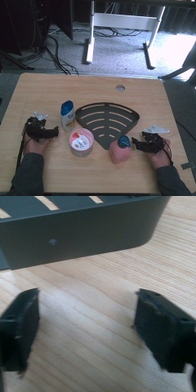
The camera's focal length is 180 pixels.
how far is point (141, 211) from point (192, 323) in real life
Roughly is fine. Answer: 76mm
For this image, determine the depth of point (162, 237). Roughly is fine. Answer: 152mm
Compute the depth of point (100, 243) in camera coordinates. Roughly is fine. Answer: 126mm
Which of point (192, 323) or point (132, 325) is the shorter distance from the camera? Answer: point (192, 323)
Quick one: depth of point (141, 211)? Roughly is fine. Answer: 114mm
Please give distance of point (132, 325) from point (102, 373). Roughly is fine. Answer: 34mm
